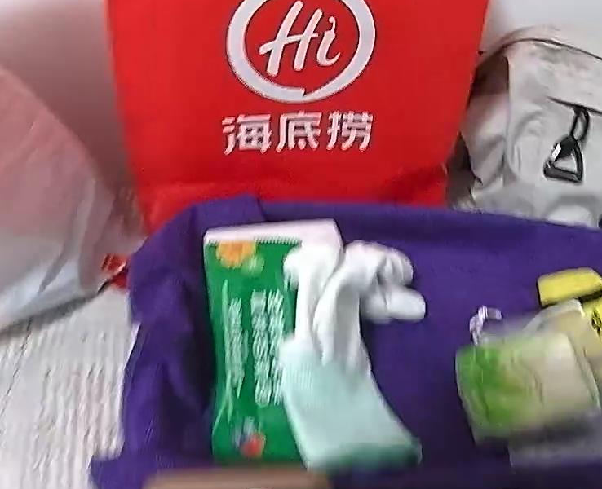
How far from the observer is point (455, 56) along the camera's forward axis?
11.70 inches

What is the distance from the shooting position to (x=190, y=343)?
0.864 ft

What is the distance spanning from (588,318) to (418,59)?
19.5 centimetres

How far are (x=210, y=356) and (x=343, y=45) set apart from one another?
7.74 inches

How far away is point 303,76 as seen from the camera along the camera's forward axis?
0.30 m

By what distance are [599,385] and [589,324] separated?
0.140 ft

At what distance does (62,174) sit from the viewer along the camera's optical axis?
0.967 ft

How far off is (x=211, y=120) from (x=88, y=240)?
4.47 inches

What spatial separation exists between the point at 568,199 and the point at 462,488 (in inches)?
10.22

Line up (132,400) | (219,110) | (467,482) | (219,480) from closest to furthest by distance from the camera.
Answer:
(219,480) < (467,482) < (132,400) < (219,110)

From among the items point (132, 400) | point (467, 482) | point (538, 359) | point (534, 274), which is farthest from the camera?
point (534, 274)

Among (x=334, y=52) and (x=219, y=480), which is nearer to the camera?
(x=219, y=480)

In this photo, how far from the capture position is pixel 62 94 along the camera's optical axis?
1.223 feet

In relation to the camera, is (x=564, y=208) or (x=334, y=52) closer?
(x=334, y=52)

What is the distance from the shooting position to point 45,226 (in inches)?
11.20

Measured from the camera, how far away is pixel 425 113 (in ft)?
1.06

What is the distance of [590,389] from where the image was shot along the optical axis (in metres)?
0.23

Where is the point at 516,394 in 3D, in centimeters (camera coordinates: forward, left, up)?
(24.4, -11.6, -7.8)

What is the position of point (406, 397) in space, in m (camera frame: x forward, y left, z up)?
(0.271, -0.060, -0.086)

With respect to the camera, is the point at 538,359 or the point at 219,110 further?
the point at 219,110

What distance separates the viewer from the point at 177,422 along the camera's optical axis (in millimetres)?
237

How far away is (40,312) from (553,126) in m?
0.41

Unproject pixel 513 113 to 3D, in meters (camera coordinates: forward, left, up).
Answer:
(0.367, -0.161, 0.112)
